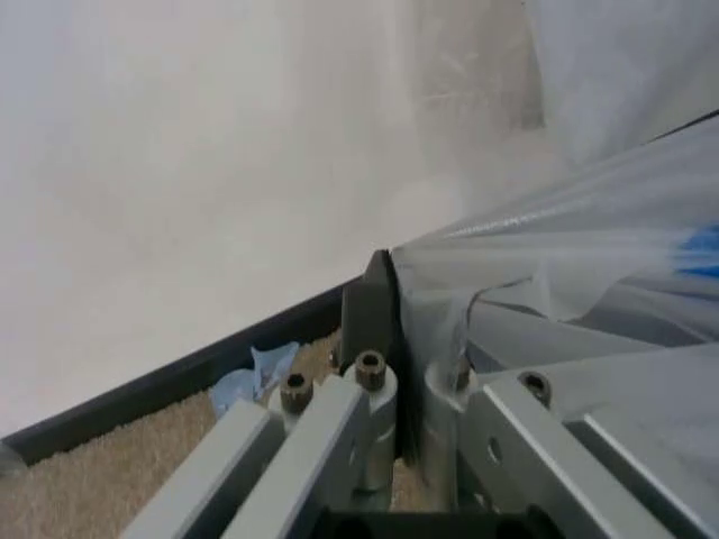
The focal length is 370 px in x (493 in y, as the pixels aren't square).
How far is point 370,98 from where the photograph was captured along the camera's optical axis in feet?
0.82

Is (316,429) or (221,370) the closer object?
(316,429)

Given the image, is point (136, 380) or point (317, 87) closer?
point (317, 87)

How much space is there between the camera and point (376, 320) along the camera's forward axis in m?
0.11

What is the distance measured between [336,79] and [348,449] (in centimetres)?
20.3

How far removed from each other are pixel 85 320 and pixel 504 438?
36.4 centimetres

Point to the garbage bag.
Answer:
(584, 225)

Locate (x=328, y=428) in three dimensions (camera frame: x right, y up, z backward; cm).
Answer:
(-0.5, -2.3, -7.0)

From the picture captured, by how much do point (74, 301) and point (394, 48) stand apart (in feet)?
0.98

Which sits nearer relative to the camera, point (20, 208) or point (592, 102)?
point (592, 102)

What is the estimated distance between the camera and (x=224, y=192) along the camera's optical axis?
0.27m

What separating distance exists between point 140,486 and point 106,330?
0.14 metres

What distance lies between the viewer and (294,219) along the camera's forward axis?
0.993 feet

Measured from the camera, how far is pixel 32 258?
0.27 meters

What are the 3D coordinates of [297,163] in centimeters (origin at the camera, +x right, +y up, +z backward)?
(-4.4, 6.0, -27.0)

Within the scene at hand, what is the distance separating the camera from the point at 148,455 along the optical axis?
0.40 meters

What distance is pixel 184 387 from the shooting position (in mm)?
401

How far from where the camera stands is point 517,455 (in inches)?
2.72
